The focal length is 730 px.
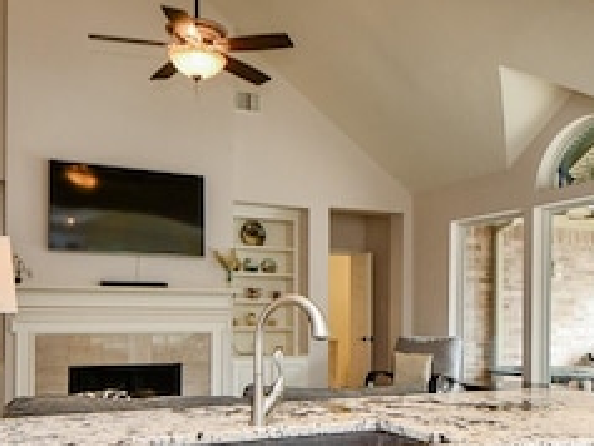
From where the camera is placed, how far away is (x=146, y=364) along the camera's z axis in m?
6.39

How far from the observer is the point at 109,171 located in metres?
6.48

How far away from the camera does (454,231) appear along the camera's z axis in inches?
286

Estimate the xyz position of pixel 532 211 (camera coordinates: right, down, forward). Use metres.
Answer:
(2.05, -0.08, 6.25)

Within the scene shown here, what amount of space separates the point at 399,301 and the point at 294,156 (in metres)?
1.90

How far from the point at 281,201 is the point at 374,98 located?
137cm

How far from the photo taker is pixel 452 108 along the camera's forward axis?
20.8 feet

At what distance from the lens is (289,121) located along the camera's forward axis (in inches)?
297

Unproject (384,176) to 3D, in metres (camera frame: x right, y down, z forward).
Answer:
(0.96, -0.46, 7.82)

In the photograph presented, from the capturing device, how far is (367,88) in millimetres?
6880

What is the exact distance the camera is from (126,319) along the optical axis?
250 inches

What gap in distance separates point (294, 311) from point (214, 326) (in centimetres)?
120

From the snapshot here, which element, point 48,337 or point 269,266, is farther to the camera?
point 269,266

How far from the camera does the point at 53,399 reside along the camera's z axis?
120 inches

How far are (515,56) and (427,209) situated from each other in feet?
8.53

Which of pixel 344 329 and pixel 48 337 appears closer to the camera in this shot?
pixel 48 337

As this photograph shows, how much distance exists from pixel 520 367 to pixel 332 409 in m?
4.73

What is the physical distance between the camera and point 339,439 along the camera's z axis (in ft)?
6.76

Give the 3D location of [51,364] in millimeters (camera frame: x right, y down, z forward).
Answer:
(-1990, 1183, 6056)

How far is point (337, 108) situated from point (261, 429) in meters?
5.80

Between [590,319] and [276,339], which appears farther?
[276,339]
